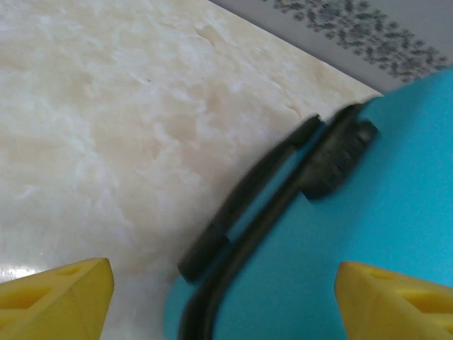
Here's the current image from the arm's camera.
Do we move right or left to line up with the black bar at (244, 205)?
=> Right.
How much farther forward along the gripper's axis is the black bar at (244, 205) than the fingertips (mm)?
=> 120 millimeters.
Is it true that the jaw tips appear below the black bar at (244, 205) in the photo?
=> Yes.
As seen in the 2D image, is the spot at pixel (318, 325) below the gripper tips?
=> Yes.
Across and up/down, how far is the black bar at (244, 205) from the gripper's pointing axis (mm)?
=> Right 16 millimeters / down 50 millimeters.
